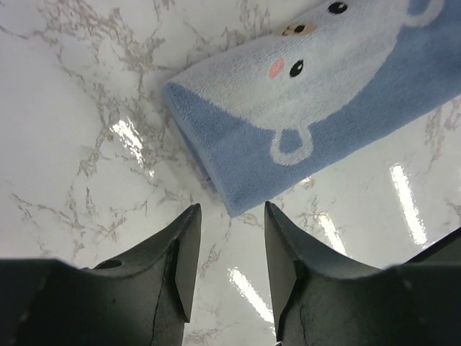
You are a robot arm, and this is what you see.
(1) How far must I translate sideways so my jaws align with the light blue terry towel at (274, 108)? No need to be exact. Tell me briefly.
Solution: Roughly 0.03 m to the right.
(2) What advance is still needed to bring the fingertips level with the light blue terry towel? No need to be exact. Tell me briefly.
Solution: Approx. 0.10 m.
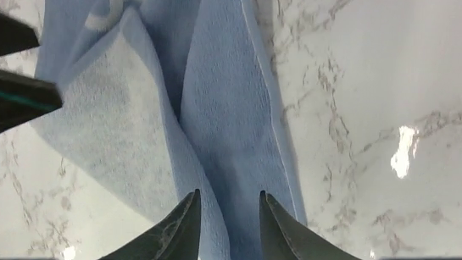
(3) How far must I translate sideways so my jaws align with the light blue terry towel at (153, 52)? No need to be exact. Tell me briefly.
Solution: Roughly 0.05 m to the left.
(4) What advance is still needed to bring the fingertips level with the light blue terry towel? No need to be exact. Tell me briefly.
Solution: Approx. 0.11 m.
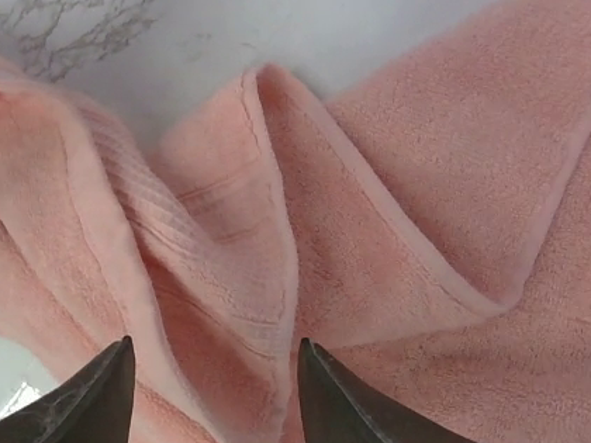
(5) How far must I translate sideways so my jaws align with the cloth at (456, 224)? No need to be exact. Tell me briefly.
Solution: Roughly 0.09 m to the right.
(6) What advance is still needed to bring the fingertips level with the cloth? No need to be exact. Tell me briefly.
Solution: Approx. 0.07 m.
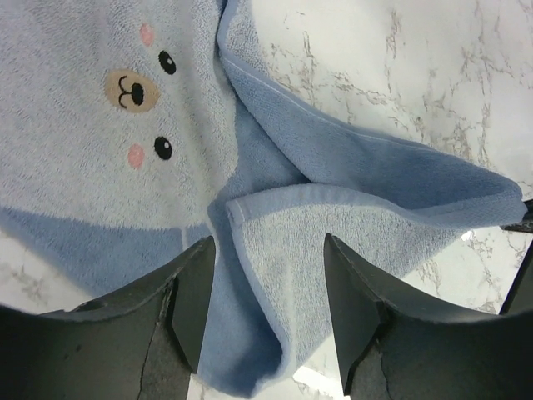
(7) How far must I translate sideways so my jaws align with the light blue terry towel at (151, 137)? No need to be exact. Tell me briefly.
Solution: Roughly 0.07 m to the left.
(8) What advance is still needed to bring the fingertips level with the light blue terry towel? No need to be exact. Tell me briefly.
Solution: Approx. 0.08 m.
